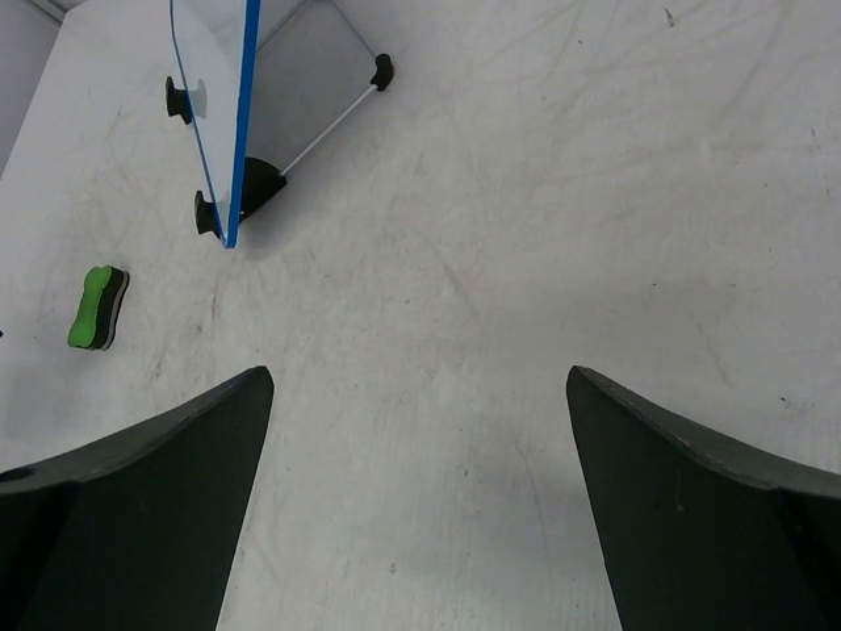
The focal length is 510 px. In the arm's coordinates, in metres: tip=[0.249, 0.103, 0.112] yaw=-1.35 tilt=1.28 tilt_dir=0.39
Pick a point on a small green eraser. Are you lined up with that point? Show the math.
Small green eraser: at (107, 283)
Spot straight below the gripper: (531, 430)
Error right in the picture ≈ -0.351 m
Error up in the picture ≈ 0.145 m
Picture right, in the arm's axes = (cos(yaw), sin(yaw)) = (cos(-1.35), sin(-1.35)) = (0.219, -0.976)
Picture up, in the arm's axes = (-sin(yaw), cos(yaw)) = (0.976, 0.219)
Move = error right · picture right + error up · picture up = -0.351 · (0.219, -0.976) + 0.145 · (0.976, 0.219) = (0.065, 0.374) m
Goal = tip + move = (0.249, 0.103) + (0.065, 0.374) = (0.314, 0.477) m
Length of the move = √(0.065² + 0.374²) = 0.380 m
Lined up (within 0.02 m)? 0.380 ≥ 0.02, so no
